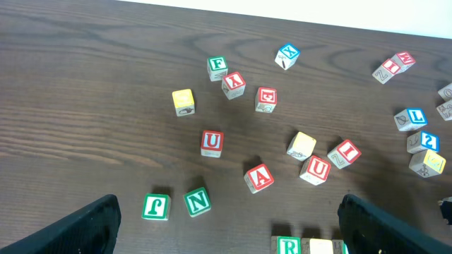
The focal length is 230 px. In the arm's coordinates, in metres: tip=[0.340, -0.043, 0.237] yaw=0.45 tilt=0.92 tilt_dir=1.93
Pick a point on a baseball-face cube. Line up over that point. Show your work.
Baseball-face cube: at (233, 85)
Where the gripper would land: (206, 231)
Error right in the image ~ 0.033 m
Error up in the image ~ 0.220 m
Image right, in the arm's axes = (cos(yaw), sin(yaw)) = (cos(0.45), sin(0.45)) = (0.900, 0.435)
Image up, in the arm's axes = (-sin(yaw), cos(yaw)) = (-0.435, 0.900)
Move = error right * image right + error up * image up = 0.033 * (0.900, 0.435) + 0.220 * (-0.435, 0.900) = (-0.066, 0.212) m
Target = tip + move = (0.340, -0.043) + (-0.066, 0.212) = (0.274, 0.169) m
Distance to move = sqrt((-0.066)**2 + 0.212**2) = 0.222 m
Already lined up (within 0.02 m)? 0.222 >= 0.02, so no
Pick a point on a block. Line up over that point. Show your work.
Block: at (258, 176)
Where the gripper would land: (206, 231)
Error right in the image ~ 0.067 m
Error up in the image ~ 0.069 m
Image right, in the arm's axes = (cos(yaw), sin(yaw)) = (cos(0.45), sin(0.45)) = (0.900, 0.435)
Image up, in the arm's axes = (-sin(yaw), cos(yaw)) = (-0.435, 0.900)
Move = error right * image right + error up * image up = 0.067 * (0.900, 0.435) + 0.069 * (-0.435, 0.900) = (0.030, 0.091) m
Target = tip + move = (0.340, -0.043) + (0.030, 0.091) = (0.370, 0.048) m
Distance to move = sqrt(0.030**2 + 0.091**2) = 0.096 m
Already lined up (within 0.02 m)? 0.096 >= 0.02, so no
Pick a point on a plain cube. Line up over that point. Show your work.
Plain cube: at (300, 149)
Where the gripper would land: (206, 231)
Error right in the image ~ 0.134 m
Error up in the image ~ 0.113 m
Image right, in the arm's axes = (cos(yaw), sin(yaw)) = (cos(0.45), sin(0.45)) = (0.900, 0.435)
Image up, in the arm's axes = (-sin(yaw), cos(yaw)) = (-0.435, 0.900)
Move = error right * image right + error up * image up = 0.134 * (0.900, 0.435) + 0.113 * (-0.435, 0.900) = (0.071, 0.160) m
Target = tip + move = (0.340, -0.043) + (0.071, 0.160) = (0.411, 0.117) m
Distance to move = sqrt(0.071**2 + 0.160**2) = 0.175 m
Already lined up (within 0.02 m)? 0.175 >= 0.02, so no
